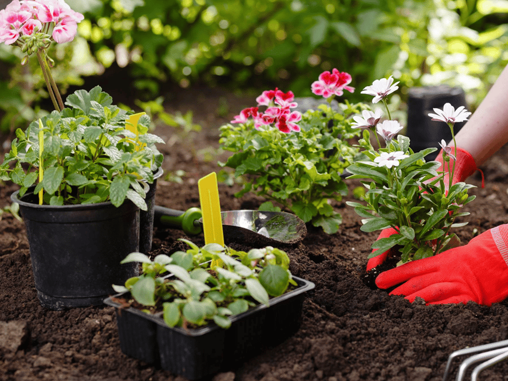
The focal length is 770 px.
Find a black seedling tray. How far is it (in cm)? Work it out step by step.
Pixel: (210, 338)
Edges: (122, 348), (301, 319)
Size in pixels = sqrt((301 - 122)^2 + (348 - 319)^2) = 181 px
Physical size ≈ 17.6 cm
Depth = focal length * physical size / size in pixels = 770 * 17.6 / 181 = 74.9 cm
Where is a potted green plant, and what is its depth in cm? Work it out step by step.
Pixel: (81, 196)
Edges: (73, 306), (94, 89)
Size in pixels = sqrt((94 - 73)^2 + (306 - 89)^2) = 218 px
Physical size ≈ 23.7 cm
Depth = focal length * physical size / size in pixels = 770 * 23.7 / 218 = 83.7 cm
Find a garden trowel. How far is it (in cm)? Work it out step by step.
Pixel: (238, 225)
Edges: (155, 217), (306, 230)
Size in pixels = sqrt((306 - 155)^2 + (230 - 217)^2) = 152 px
Physical size ≈ 19.7 cm
Depth = focal length * physical size / size in pixels = 770 * 19.7 / 152 = 99.8 cm
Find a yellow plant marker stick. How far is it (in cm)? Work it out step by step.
Pixel: (40, 160)
Edges: (40, 119), (40, 204)
Size in pixels = 204 - 119 = 85 px
Physical size ≈ 8.9 cm
Depth = focal length * physical size / size in pixels = 770 * 8.9 / 85 = 80.6 cm
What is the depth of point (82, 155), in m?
0.830
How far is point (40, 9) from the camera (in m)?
0.828
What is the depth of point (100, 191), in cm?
82.5
